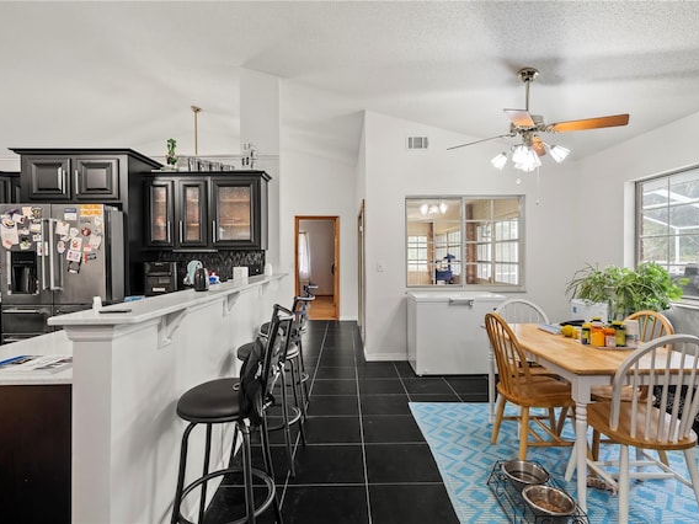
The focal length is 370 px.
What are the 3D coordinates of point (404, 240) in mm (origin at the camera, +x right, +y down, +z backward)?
(686, -270, -4654)

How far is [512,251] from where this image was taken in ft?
16.0

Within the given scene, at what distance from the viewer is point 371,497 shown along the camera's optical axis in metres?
2.05

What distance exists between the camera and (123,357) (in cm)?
127

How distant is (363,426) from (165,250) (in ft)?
9.64

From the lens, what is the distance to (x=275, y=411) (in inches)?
126

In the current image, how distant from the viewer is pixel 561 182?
4.71 metres

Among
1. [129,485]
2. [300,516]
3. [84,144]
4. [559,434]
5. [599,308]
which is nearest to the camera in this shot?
[129,485]

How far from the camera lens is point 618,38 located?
2.51 meters

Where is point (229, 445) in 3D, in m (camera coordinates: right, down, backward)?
(-0.80, 1.22, -2.47)

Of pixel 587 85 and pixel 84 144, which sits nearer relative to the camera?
pixel 587 85

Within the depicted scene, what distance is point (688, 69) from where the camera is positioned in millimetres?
2691

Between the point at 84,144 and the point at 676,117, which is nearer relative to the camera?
the point at 676,117

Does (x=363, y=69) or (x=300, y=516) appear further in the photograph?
(x=363, y=69)

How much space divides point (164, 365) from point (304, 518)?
108cm

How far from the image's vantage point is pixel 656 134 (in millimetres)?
3601

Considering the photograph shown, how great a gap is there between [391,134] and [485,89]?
1324 millimetres

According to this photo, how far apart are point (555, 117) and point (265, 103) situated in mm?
3028

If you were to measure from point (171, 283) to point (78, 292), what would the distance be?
0.85 m

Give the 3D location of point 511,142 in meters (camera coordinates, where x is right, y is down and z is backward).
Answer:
(2.05, -1.52, -4.72)

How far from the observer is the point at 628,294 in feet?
10.9

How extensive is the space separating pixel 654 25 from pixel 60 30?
4.59 meters

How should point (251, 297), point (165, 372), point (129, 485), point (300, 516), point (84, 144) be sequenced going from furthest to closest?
point (84, 144)
point (251, 297)
point (300, 516)
point (165, 372)
point (129, 485)
